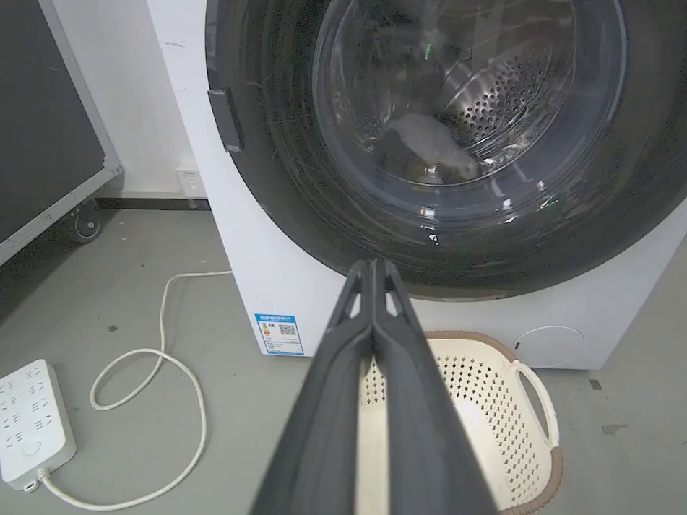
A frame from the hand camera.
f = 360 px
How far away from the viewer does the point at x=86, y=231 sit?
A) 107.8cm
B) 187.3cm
A)
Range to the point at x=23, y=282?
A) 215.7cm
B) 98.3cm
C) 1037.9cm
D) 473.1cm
B)
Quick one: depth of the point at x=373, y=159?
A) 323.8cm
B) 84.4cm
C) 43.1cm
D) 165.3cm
C)
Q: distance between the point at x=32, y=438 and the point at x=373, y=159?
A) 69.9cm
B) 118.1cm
A)
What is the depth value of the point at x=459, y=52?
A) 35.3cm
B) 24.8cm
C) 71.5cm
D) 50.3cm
A)
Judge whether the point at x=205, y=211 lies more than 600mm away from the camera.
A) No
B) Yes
B)
